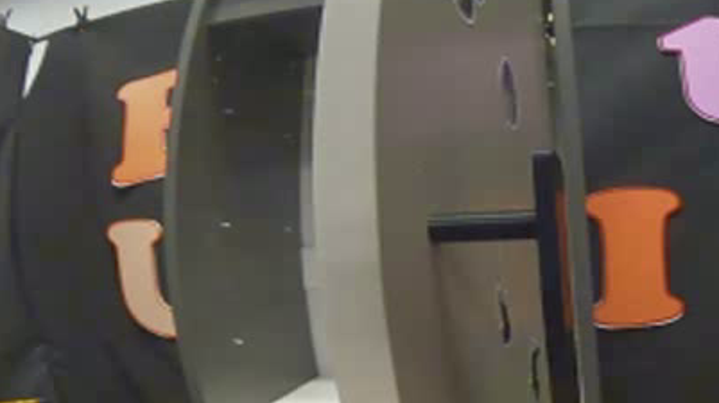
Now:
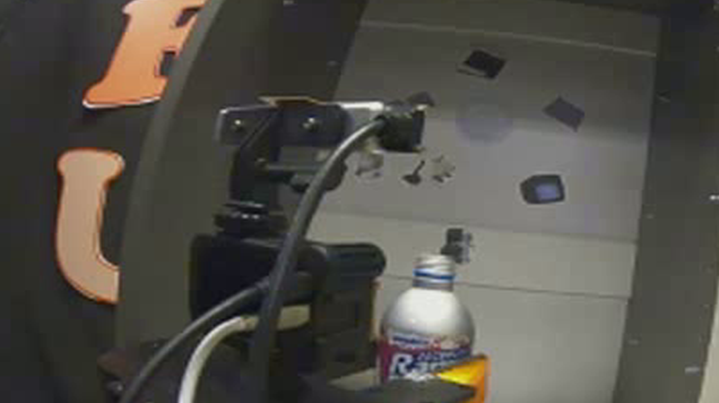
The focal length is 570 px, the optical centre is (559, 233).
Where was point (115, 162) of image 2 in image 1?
[153, 227]
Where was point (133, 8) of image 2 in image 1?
[125, 93]
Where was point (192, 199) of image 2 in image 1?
[208, 263]
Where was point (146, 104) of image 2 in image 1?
[160, 179]
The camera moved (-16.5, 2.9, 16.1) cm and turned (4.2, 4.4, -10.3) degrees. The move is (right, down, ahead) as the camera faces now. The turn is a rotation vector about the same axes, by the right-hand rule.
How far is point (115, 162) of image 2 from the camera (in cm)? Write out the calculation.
Same point in image 1: (153, 227)
Lens distortion: too large to triangulate
Depth ≈ 76.4 cm
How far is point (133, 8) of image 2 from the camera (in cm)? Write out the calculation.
Same point in image 1: (125, 93)
Lens distortion: too large to triangulate
Depth ≈ 79.4 cm
